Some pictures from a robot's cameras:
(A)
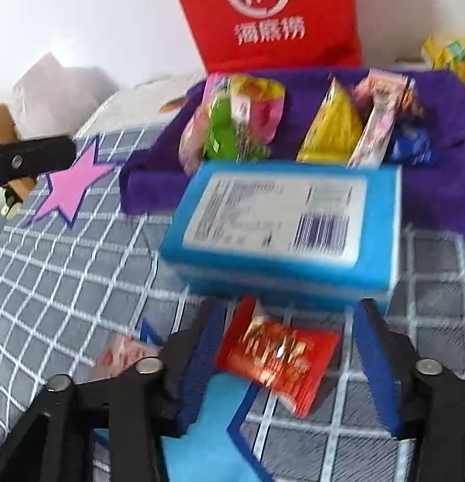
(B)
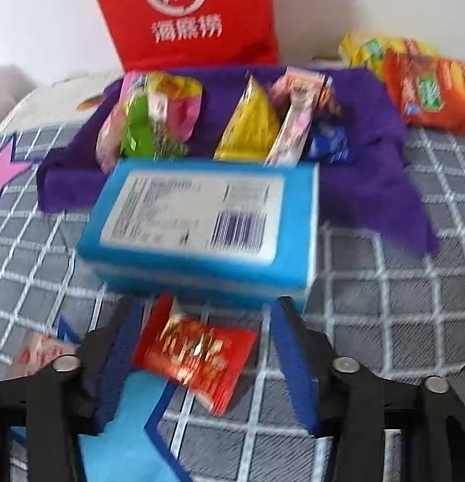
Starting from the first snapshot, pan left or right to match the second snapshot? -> right
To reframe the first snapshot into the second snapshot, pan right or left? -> right
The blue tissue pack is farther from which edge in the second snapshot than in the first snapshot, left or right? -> right
